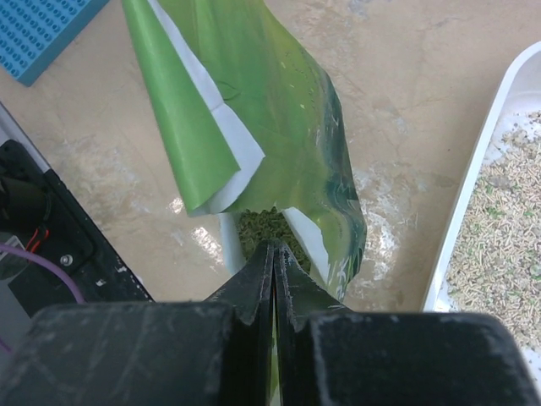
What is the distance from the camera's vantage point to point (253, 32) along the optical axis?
0.134m

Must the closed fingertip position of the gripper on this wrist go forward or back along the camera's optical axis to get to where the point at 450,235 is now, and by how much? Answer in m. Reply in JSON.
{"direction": "forward", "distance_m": 0.123}

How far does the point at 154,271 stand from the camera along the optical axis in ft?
1.276

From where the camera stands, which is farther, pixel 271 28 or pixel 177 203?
pixel 177 203

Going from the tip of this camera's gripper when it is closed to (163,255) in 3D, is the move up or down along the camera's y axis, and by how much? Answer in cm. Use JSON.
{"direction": "down", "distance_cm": 3.8}

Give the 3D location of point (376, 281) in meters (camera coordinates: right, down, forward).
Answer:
(0.106, 0.078, 0.353)

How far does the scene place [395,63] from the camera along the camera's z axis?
38.5 cm

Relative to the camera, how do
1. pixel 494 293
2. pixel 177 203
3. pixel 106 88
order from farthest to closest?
pixel 106 88 → pixel 177 203 → pixel 494 293

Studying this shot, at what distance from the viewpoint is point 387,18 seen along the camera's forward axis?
39.4 cm

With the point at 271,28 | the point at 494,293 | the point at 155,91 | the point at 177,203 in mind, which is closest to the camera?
the point at 155,91

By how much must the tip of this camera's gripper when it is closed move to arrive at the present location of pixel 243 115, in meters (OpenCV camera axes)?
(-0.010, -0.048, -0.042)

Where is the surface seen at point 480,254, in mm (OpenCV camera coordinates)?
(206, 47, 334)

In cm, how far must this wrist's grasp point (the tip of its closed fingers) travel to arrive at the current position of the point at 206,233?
25.1

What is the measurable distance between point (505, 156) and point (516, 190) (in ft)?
0.126

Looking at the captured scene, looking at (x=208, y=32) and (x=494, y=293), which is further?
(x=494, y=293)

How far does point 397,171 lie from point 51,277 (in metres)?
0.426

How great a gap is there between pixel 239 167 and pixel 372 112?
1.055ft

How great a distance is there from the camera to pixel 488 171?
1.141 ft

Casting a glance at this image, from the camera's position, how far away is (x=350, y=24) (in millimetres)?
400

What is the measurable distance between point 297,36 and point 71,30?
305 mm

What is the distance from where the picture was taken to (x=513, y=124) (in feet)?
1.159

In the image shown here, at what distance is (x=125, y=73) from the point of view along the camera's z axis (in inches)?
17.08

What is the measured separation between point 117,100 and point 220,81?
1.297ft

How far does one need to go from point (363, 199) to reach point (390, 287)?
9.8 cm

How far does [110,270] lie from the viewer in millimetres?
394

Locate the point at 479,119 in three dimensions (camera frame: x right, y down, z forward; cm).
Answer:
(22.3, -9.7, 36.2)

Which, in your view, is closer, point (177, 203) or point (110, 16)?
point (177, 203)
